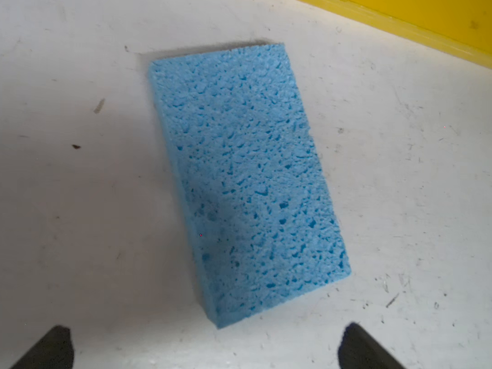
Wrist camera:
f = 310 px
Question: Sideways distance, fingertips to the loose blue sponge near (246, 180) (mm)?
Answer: Just about 21 millimetres right.

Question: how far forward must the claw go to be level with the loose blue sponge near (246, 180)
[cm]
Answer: The loose blue sponge near (246, 180) is 7.0 centimetres ahead.

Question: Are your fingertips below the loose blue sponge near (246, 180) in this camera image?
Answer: Yes.

